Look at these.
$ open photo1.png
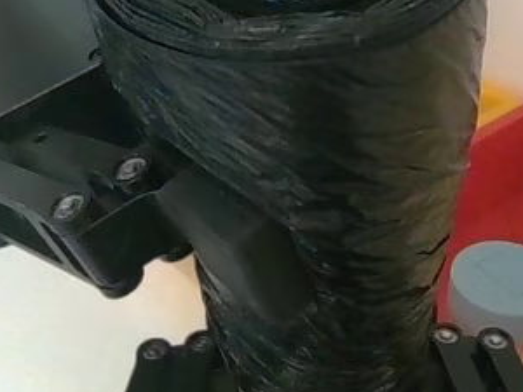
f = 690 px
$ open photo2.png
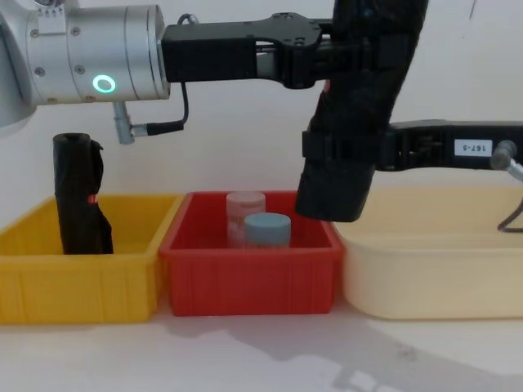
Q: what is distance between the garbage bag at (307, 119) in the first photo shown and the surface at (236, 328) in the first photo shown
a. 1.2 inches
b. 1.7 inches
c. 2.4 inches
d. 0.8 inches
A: c
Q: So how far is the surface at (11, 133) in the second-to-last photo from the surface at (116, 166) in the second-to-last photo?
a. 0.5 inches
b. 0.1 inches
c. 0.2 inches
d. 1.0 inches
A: d
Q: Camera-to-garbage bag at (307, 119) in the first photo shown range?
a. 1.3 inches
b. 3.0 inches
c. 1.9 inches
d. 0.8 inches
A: b
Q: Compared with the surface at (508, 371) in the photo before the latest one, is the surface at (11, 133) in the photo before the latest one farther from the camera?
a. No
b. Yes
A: a
